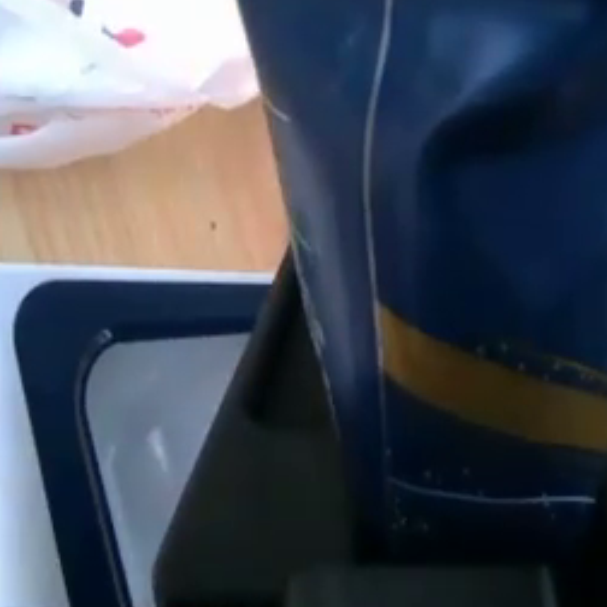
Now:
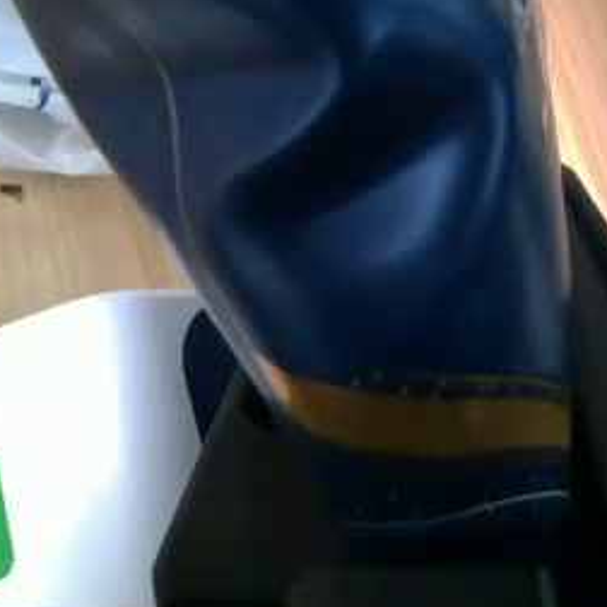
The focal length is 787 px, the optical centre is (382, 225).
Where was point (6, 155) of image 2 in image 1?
out of view
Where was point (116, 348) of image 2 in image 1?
out of view
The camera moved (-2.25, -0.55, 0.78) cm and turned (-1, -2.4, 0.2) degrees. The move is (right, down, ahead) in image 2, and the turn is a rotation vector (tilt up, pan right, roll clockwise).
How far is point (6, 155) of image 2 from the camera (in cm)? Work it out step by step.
Same point in image 1: out of view, so can't triangulate
Depth by eye ≈ 16.3 cm
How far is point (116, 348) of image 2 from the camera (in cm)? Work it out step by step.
Same point in image 1: out of view, so can't triangulate
Depth by eye ≈ 11.3 cm
